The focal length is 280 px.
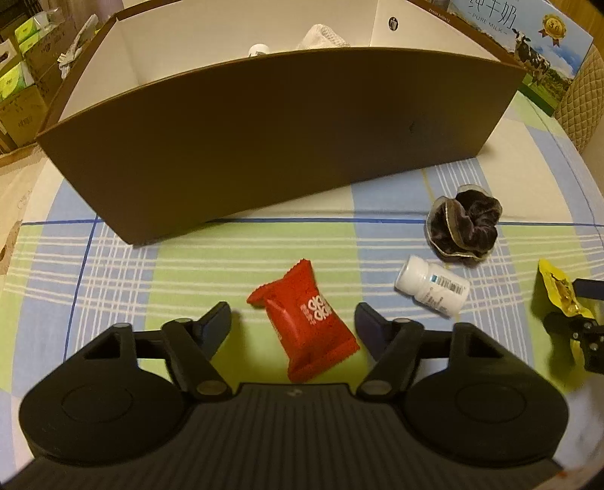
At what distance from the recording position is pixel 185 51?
27.1 centimetres

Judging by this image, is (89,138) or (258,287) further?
(258,287)

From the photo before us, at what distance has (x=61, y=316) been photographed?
159mm

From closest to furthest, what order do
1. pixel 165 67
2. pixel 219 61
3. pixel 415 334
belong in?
pixel 415 334 < pixel 165 67 < pixel 219 61

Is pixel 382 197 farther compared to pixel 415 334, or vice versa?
pixel 382 197

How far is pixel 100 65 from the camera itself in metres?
0.161

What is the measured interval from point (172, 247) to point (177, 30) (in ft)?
0.849

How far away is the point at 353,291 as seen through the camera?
0.590 ft

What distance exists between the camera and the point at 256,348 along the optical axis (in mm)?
161

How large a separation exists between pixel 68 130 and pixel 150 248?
0.381ft

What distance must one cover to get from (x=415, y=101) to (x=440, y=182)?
0.320ft

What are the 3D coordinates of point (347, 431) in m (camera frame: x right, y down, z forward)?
(0.011, 0.039, 0.046)

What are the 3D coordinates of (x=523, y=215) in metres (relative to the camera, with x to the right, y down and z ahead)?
(0.228, -0.023, 0.211)

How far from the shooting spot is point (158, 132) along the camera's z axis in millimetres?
116

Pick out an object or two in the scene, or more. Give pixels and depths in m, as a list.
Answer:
- brown cardboard box [264, 140]: 0.146 m
- red crinkled snack packet [305, 321]: 0.150 m

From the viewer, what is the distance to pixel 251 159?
15.7 centimetres

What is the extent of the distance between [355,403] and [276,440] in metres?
0.020

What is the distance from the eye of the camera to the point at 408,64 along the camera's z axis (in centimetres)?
12.2
